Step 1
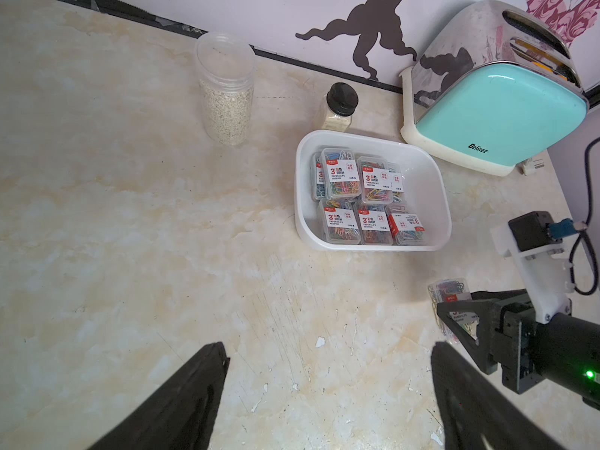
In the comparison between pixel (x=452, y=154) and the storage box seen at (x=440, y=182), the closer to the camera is the storage box seen at (x=440, y=182).
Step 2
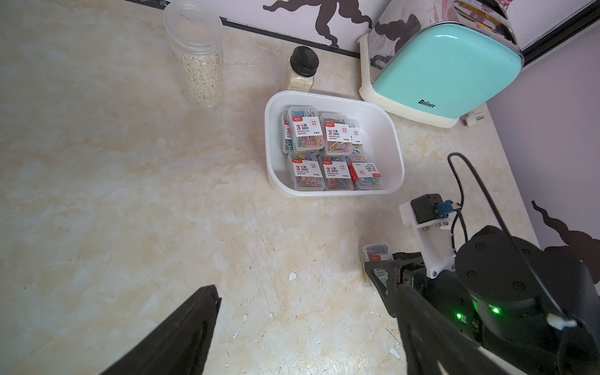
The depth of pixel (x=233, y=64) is 38.9 centimeters.
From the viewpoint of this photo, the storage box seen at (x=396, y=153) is 38.3 centimeters away.
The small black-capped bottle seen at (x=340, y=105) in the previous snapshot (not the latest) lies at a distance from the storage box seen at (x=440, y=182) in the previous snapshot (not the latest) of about 20.4 centimeters.
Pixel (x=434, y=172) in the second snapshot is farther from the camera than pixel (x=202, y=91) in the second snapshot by 16.1 centimeters.
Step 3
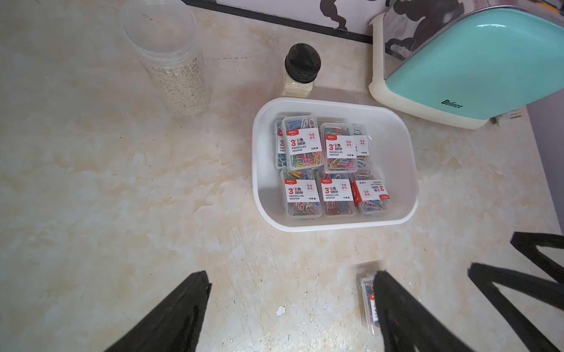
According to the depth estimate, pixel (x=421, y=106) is 36.8 centimeters from the camera.
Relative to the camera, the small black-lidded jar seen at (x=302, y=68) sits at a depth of 23.2 centimeters.
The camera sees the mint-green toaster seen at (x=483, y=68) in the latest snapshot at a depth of 27.7 centimeters.
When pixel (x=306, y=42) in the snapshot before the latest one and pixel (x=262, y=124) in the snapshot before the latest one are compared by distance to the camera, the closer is pixel (x=262, y=124) in the snapshot before the latest one.
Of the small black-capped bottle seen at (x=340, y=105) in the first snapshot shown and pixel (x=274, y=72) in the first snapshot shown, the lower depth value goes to the small black-capped bottle seen at (x=340, y=105) in the first snapshot shown.
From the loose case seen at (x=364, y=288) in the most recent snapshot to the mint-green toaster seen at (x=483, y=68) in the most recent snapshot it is 33.9 centimeters.
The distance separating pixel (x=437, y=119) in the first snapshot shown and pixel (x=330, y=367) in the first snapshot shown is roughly 40.2 centimeters.
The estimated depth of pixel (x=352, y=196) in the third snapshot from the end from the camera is 36.2 centimeters.
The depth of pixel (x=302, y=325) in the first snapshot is 33.3 centimeters.
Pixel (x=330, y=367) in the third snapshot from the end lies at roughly 32.6 centimeters from the camera.
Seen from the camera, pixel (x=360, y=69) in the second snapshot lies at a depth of 50.1 centimeters.
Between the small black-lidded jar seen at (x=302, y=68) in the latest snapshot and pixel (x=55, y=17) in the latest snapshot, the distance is 34.5 centimeters.
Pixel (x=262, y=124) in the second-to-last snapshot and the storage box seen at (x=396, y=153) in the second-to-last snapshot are 24.7 centimeters apart.
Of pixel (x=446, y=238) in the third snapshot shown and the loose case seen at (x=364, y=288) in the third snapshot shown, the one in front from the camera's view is the loose case seen at (x=364, y=288) in the third snapshot shown.
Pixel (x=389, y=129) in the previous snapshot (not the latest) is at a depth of 39.6 centimeters.
